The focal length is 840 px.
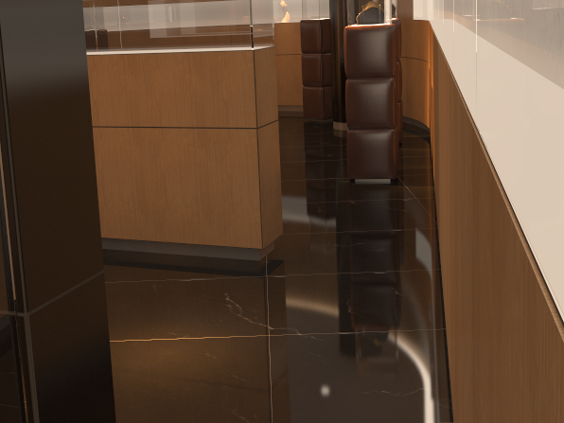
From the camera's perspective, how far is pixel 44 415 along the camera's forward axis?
2381 mm

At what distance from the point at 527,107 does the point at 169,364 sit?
3464 millimetres

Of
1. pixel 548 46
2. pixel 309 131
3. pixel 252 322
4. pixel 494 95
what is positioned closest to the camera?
pixel 548 46

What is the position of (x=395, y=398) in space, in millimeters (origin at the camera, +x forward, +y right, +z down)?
(3791, 493, 820)

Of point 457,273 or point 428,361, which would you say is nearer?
point 457,273

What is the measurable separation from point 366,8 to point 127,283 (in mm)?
3789

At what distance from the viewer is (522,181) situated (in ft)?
3.32

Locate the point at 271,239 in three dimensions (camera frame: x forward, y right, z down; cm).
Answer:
(588, -8, 20)

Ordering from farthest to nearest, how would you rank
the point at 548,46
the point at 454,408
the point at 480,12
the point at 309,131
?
the point at 309,131
the point at 454,408
the point at 480,12
the point at 548,46

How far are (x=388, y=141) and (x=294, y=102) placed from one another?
5817 millimetres

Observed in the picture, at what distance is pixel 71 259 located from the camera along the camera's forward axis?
96.8 inches

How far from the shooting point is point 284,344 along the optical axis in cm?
440

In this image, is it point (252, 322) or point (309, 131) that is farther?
point (309, 131)

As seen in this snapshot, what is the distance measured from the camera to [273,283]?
5.36 meters

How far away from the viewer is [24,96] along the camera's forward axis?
220cm

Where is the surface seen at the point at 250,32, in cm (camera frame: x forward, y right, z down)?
(540, -21, -116)

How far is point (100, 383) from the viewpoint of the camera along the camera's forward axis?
2655 mm

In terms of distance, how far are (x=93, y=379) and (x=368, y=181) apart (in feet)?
19.2

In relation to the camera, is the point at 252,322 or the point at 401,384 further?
the point at 252,322

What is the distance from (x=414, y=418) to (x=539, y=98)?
2.94 m

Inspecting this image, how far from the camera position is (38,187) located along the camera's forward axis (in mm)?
2285

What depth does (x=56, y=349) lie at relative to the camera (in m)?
2.41

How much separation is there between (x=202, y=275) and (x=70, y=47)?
3289 millimetres
